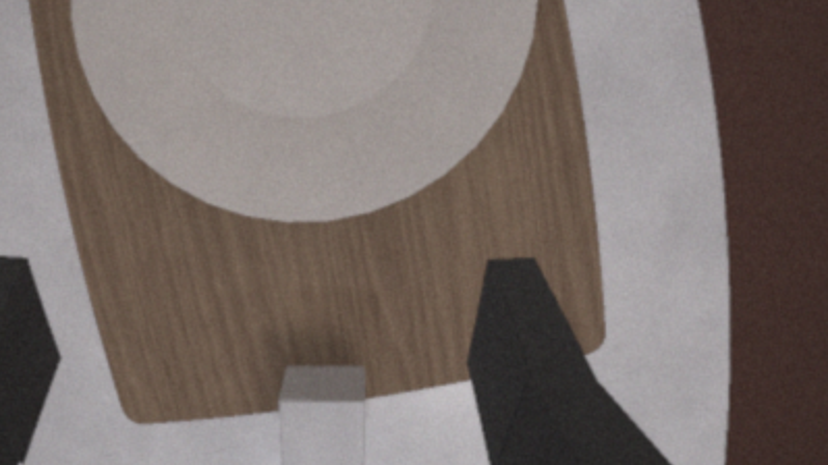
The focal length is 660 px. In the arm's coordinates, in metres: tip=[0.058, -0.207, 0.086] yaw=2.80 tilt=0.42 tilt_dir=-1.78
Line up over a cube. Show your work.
Cube: at (322, 418)
Where the gripper would land: (316, 168)
Offset right in the image ≈ 0.004 m
Offset up in the image ≈ -0.108 m
Image right, in the arm's axes = (cos(yaw), sin(yaw)) = (cos(2.80), sin(2.80)) = (-0.942, 0.335)
Image up, in the arm's axes = (-sin(yaw), cos(yaw)) = (-0.335, -0.942)
Move = offset right × image right + offset up × image up = 0.004 × (-0.942, 0.335) + (-0.108) × (-0.335, -0.942) = (0.032, 0.103) m
New position = tip + move = (0.058, -0.207) + (0.032, 0.103) = (0.090, -0.104) m
Length of the move = √(0.032² + 0.103²) = 0.108 m
Lined up already (within 0.02 m)? 0.108 ≥ 0.02, so no
